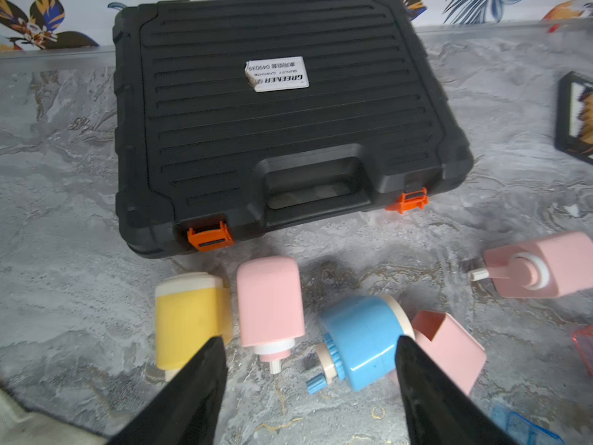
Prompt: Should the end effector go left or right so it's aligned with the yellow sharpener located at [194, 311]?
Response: left

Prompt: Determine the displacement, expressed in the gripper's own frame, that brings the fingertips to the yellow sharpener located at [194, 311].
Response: 0.091 m to the left, 0.064 m down, 0.077 m forward

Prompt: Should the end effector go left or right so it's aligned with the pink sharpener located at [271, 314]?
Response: left

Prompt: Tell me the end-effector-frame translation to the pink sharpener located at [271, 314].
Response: 0.033 m to the left, 0.073 m down, 0.083 m forward

